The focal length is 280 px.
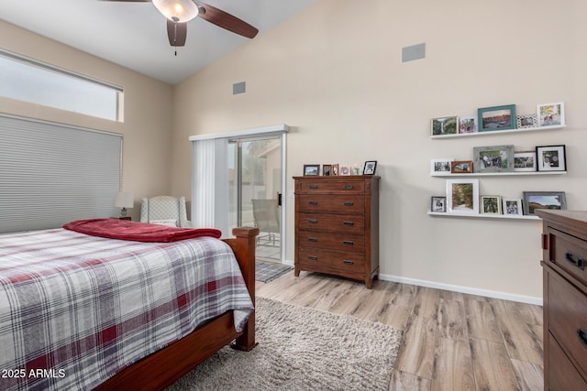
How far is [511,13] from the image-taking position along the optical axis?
2.76 m

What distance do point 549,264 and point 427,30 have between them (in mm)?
2938

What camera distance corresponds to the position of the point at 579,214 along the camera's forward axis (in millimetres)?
1010

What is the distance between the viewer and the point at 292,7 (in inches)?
150

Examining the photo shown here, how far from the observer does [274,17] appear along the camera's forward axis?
3.93 metres

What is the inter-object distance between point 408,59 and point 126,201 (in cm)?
421

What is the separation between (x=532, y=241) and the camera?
2.68 meters

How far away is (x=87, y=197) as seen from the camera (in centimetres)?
404

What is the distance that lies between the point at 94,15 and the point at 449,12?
13.4 feet

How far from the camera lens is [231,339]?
1.74 m

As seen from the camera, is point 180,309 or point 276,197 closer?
point 180,309

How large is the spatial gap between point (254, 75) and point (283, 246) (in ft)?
8.67

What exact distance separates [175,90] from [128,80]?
2.83 ft

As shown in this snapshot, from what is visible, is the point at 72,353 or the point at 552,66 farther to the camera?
the point at 552,66

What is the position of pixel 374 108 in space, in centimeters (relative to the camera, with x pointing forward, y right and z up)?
(340, 98, 105)

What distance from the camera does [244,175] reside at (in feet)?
14.9

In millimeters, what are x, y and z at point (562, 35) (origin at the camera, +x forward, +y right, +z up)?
(2568, 2458, 1466)

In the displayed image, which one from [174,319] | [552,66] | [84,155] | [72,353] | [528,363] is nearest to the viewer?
[72,353]

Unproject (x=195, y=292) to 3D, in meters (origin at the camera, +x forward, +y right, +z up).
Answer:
(1.49, -0.52, -0.51)

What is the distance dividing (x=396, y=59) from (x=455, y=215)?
191 cm

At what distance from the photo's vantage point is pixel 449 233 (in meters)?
3.03

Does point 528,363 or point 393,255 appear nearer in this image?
point 528,363

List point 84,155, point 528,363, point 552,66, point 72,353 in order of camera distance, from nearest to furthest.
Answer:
point 72,353
point 528,363
point 552,66
point 84,155
